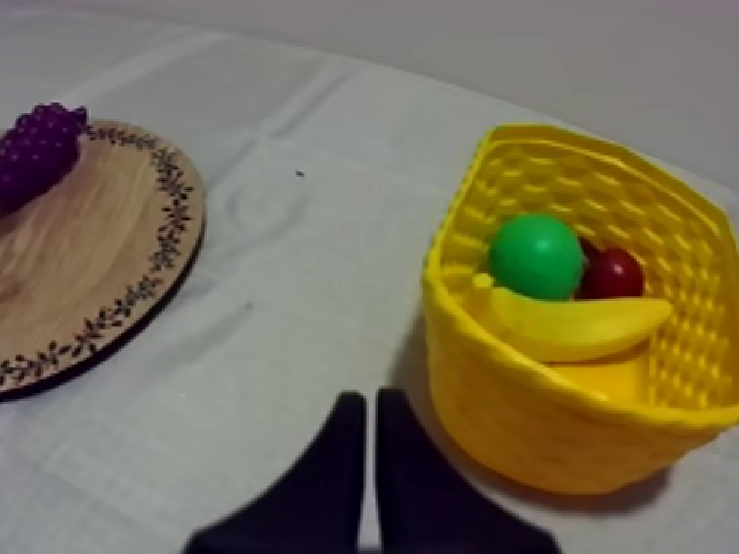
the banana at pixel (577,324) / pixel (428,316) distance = 5 in.
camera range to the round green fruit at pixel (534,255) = 14 in.
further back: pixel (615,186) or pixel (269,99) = Pixel (269,99).
